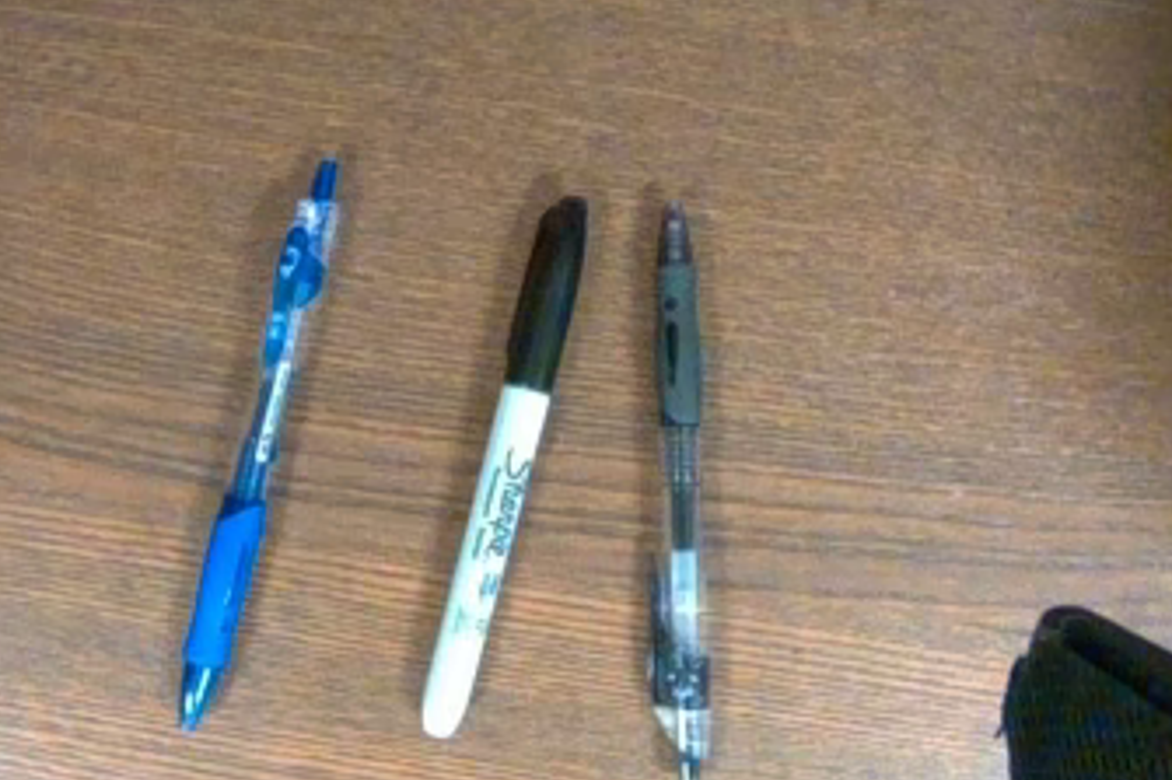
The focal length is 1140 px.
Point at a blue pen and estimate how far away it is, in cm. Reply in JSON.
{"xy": [302, 271], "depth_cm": 28.7}
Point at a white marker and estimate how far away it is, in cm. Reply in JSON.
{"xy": [558, 257], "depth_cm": 28.8}
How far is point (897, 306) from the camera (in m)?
0.30
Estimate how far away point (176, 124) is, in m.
0.30
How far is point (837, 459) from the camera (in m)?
0.29
